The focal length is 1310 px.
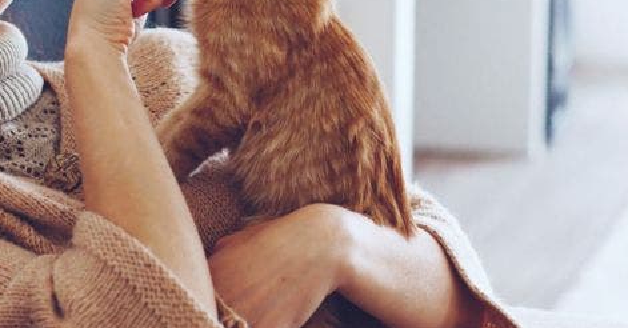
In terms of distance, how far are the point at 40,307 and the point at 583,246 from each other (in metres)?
2.10

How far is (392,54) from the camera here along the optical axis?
258 cm

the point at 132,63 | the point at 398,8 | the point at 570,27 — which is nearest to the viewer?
the point at 132,63

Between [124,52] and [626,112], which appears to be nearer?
[124,52]

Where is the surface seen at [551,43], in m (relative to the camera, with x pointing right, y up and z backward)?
(0.69, 0.35, -3.81)

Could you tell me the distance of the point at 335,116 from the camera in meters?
1.25

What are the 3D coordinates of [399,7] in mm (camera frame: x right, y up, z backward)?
(167, 307, -2567)

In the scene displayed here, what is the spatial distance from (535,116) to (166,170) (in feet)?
8.74

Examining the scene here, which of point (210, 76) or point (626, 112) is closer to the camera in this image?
point (210, 76)

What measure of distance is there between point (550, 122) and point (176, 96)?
2529 mm

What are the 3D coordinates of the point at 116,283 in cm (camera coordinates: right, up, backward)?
(-16, -9, -104)

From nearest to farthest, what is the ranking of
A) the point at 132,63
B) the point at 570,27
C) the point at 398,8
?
the point at 132,63, the point at 398,8, the point at 570,27

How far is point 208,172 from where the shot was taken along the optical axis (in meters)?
1.36

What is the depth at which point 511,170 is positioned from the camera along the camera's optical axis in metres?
3.57

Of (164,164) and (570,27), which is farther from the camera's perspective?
(570,27)

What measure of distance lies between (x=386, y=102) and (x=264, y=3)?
0.50ft

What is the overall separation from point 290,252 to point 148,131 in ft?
0.54

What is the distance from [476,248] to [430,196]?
1.48 m

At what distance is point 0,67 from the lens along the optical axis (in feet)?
4.39

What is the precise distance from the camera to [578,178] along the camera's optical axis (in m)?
3.50

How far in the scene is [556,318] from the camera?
4.48 feet

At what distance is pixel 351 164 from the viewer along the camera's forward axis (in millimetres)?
1261

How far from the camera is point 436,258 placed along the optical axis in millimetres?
1296
